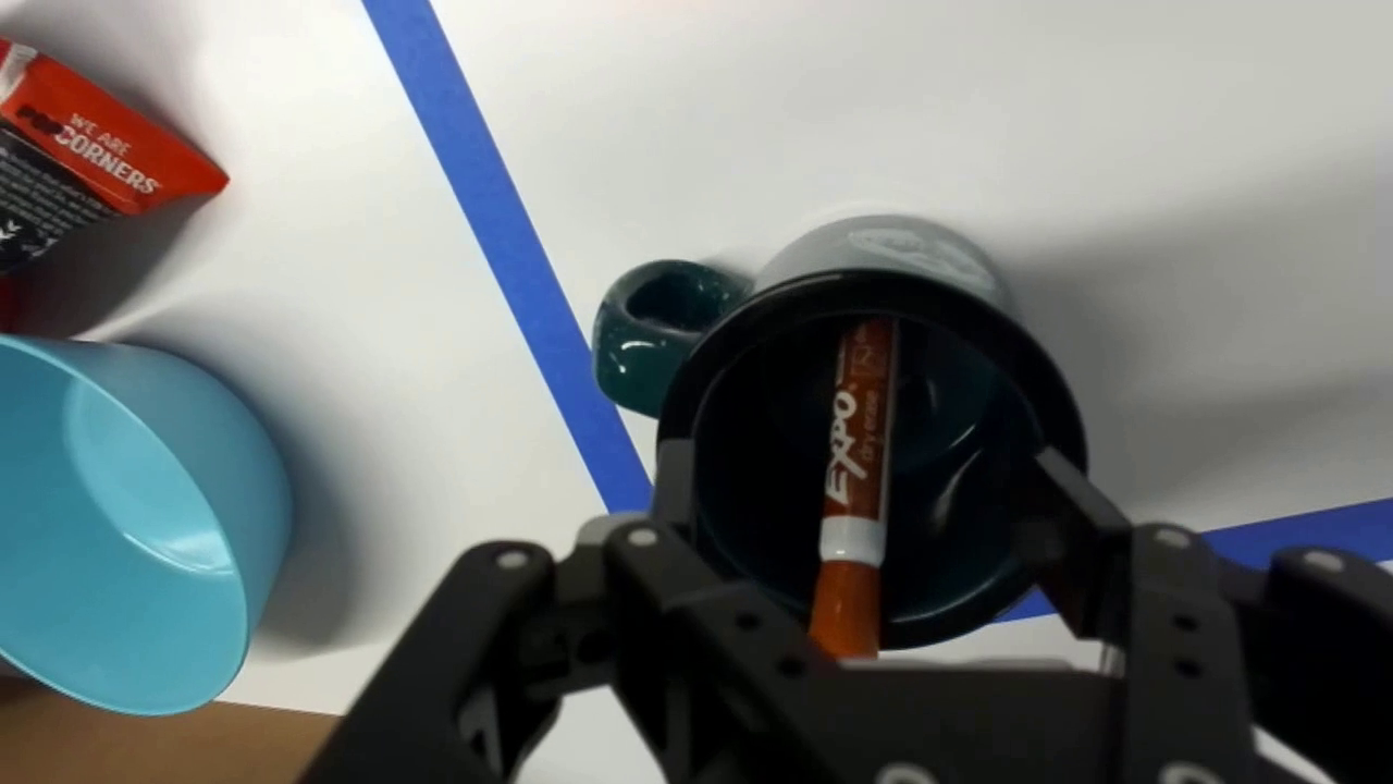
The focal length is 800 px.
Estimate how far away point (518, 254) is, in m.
0.29
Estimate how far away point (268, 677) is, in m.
0.42
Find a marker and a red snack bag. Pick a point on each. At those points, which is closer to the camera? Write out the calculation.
Marker: pixel (865, 436), depth ≈ 21.5 cm
Red snack bag: pixel (109, 143), depth ≈ 28.1 cm
Depths: 21.5 < 28.1
Closer: marker
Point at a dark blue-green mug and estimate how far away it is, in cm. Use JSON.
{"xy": [979, 600], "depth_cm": 20.2}
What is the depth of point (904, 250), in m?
0.20
